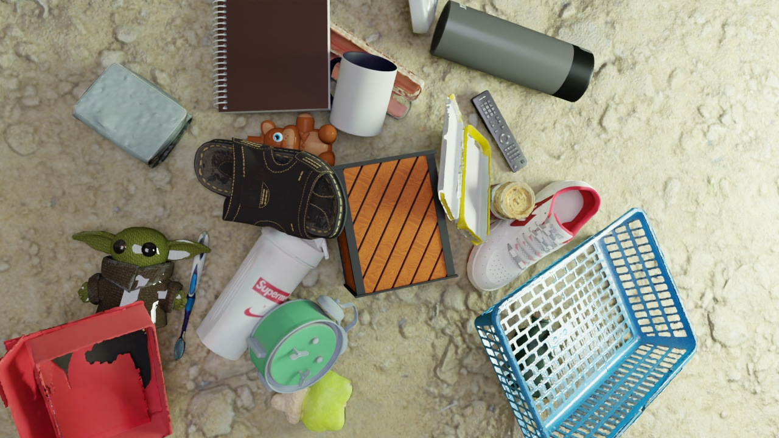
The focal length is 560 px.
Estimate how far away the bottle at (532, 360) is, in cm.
87.8
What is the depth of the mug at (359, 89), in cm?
80.5
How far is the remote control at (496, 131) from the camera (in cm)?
89.0
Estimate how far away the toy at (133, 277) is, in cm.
76.0
